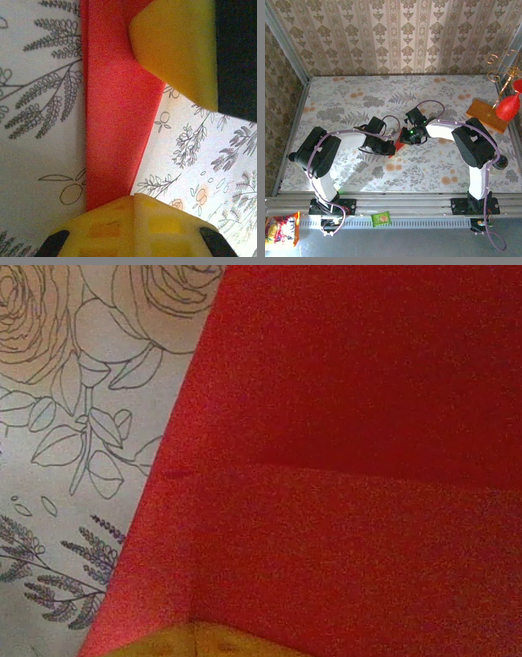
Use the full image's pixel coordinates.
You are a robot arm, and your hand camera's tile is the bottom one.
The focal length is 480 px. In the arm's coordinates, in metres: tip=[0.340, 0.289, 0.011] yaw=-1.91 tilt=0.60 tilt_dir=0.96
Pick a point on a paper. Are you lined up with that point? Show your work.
Paper: pixel (372, 475)
Where the gripper would land if lowered vertically: (197, 644)
Error right in the image ≈ 0.029 m
Error up in the image ≈ 0.040 m
Image right, in the arm's axes = (cos(yaw), sin(yaw)) = (cos(-1.91), sin(-1.91)) = (-0.333, -0.943)
Image up, in the arm's axes = (-sin(yaw), cos(yaw)) = (0.943, -0.333)
Move = error right × image right + error up × image up = 0.029 × (-0.333, -0.943) + 0.040 × (0.943, -0.333) = (0.028, -0.041) m
New position = tip + move = (0.340, 0.289) + (0.028, -0.041) = (0.368, 0.248) m
Distance to move = √(0.028² + (-0.041)²) = 0.050 m
Lined up (within 0.02 m)? 0.050 ≥ 0.02, so no
